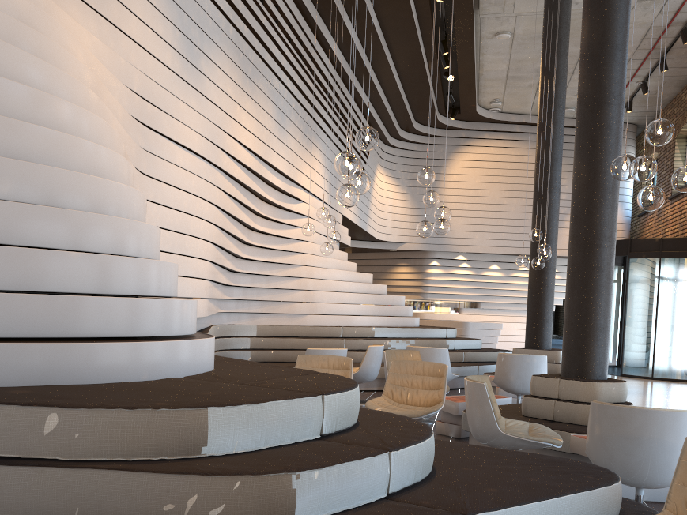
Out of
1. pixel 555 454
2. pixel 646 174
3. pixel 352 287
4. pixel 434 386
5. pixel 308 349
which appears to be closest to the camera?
pixel 646 174

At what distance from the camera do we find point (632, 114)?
17918 mm

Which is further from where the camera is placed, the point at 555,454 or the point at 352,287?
the point at 352,287

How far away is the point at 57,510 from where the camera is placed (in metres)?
2.04

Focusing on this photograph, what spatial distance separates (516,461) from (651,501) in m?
2.07

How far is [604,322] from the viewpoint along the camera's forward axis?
19.3 feet

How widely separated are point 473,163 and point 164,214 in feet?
45.4

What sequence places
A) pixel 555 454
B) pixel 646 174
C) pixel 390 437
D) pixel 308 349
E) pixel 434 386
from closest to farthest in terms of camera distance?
pixel 390 437, pixel 646 174, pixel 555 454, pixel 434 386, pixel 308 349

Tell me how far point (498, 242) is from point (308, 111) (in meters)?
9.40

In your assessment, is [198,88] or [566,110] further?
[566,110]

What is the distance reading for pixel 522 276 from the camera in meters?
19.4

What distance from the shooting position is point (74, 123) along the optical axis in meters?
3.35

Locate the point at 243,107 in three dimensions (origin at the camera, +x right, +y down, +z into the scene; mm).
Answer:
(-1042, -1541, 7403)

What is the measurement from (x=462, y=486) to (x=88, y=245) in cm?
187

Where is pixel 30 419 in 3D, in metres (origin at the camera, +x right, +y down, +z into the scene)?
(-0.98, 0.50, 2.10)

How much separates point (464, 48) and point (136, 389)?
11.9 metres

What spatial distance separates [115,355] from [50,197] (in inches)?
29.9

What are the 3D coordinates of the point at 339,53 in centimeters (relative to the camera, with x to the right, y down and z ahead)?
(-8, -330, 1186)

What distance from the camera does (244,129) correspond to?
7.47 m

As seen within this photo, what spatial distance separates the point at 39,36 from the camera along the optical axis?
136 inches

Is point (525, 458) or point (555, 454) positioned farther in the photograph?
point (555, 454)

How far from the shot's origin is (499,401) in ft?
22.9

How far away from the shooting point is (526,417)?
232 inches
